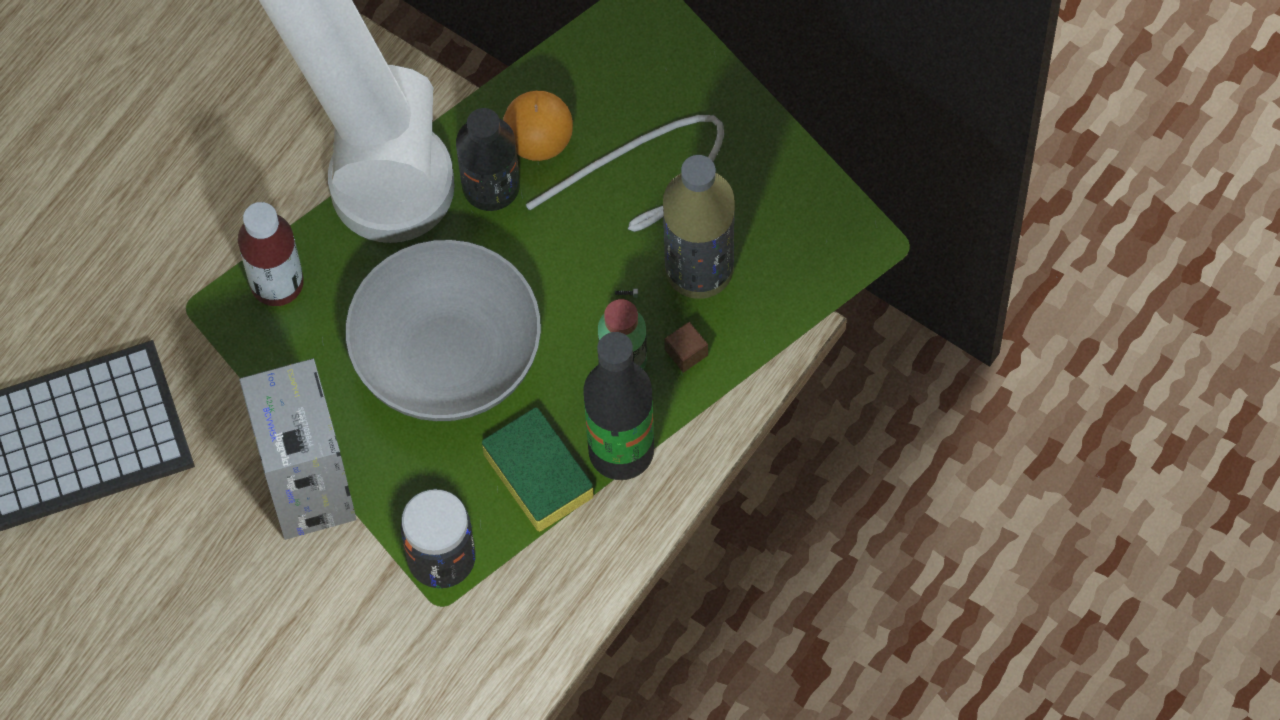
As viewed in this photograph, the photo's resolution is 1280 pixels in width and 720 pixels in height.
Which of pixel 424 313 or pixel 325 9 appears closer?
pixel 325 9

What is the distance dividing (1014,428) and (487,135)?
98.4cm

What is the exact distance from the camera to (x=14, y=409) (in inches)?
134.10

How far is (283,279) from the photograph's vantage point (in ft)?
11.196

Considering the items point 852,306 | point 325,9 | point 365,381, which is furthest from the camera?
point 852,306

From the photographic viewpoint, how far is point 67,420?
3.400 meters

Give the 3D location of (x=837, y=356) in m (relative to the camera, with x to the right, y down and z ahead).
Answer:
(0.221, -0.004, 4.185)

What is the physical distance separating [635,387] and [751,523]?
0.893 metres

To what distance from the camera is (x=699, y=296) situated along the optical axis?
3.450 meters

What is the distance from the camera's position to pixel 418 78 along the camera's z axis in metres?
3.392

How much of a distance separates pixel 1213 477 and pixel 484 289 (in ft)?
3.437

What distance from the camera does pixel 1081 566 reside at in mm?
4080

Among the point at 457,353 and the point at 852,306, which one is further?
the point at 852,306

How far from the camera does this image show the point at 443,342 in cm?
343.7

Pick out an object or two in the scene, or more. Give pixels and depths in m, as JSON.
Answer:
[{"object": "jar", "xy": [438, 539], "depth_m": 3.259}]

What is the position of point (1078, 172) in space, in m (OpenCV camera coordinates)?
(0.501, -0.214, 4.270)

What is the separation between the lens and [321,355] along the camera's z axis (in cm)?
343.8

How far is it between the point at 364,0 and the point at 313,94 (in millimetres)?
847
